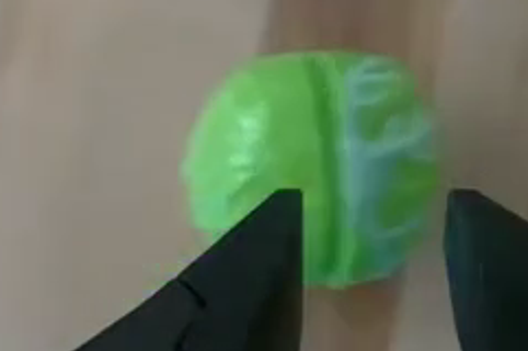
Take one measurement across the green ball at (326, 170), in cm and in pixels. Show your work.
Real span ~ 5.3 cm
Endpoints: (182, 170), (437, 170)
Span in pixels = 437 - 182 = 255 px
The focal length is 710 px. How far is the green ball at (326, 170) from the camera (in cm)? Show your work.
Depth = focal length * real span / span in pixels = 710 * 5.3 / 255 = 14.8 cm
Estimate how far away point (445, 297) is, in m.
0.17
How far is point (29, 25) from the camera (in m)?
0.19
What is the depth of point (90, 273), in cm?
18.5
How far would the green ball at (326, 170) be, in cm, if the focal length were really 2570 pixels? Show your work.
Depth = focal length * real span / span in pixels = 2570 * 5.3 / 255 = 53.4 cm
